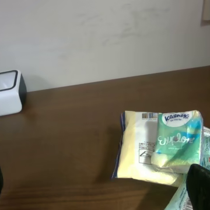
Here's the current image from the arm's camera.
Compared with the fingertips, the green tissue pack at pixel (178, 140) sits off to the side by 100 mm to the right.
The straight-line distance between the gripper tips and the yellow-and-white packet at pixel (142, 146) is 170 mm.
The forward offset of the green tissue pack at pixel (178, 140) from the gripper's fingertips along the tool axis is 114 mm.
